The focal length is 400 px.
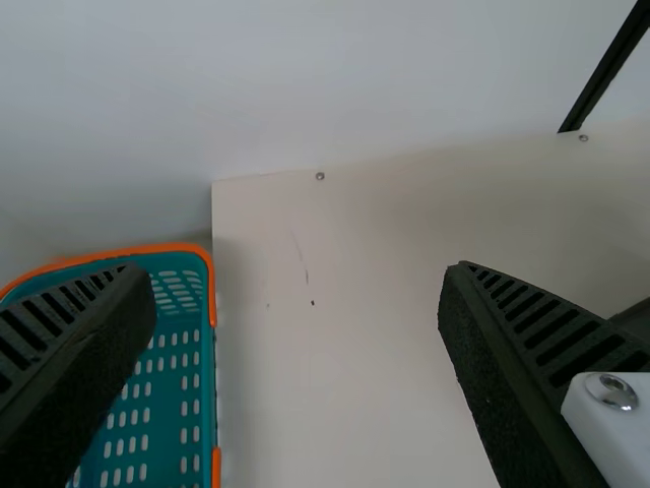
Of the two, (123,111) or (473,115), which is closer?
(123,111)

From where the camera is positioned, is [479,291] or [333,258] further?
[333,258]

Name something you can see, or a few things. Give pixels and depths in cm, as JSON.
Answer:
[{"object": "teal basket", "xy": [175, 406], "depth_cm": 58.7}]

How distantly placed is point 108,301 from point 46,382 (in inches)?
1.01

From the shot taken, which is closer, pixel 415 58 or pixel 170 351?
pixel 415 58

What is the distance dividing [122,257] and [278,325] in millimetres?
226

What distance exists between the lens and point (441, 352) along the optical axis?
474 millimetres

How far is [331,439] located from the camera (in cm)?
42.9

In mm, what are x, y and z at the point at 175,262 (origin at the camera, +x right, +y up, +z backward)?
(-202, -34, -534)

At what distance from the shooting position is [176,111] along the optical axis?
50.1 centimetres

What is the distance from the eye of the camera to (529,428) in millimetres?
67

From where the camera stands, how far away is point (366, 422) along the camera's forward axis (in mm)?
437

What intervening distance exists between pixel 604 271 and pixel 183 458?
24.56 inches

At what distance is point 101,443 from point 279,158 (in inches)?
19.17

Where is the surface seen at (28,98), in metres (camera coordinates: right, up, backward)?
(-0.342, 0.161, -0.454)

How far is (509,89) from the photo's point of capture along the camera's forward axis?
1.841ft

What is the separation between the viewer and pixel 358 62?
486 millimetres

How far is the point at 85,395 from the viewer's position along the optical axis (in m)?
0.08
